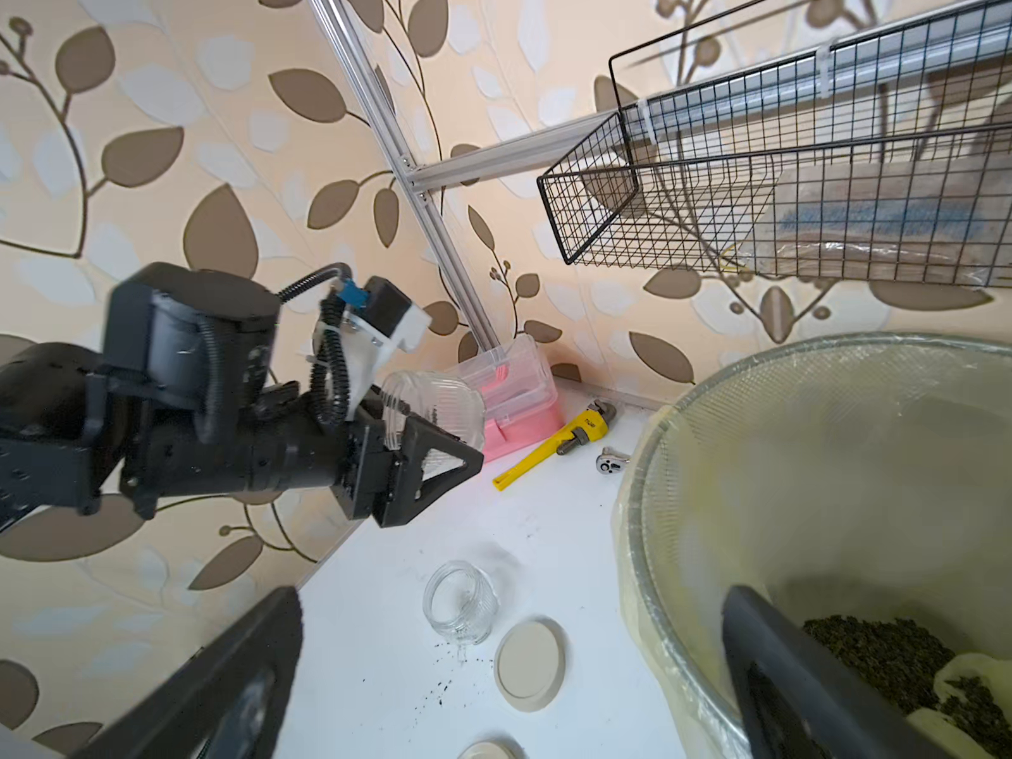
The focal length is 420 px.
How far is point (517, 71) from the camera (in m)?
0.530
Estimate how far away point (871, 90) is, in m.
0.334
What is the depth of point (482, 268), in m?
0.857
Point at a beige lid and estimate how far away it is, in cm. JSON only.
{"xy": [528, 665], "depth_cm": 48.8}
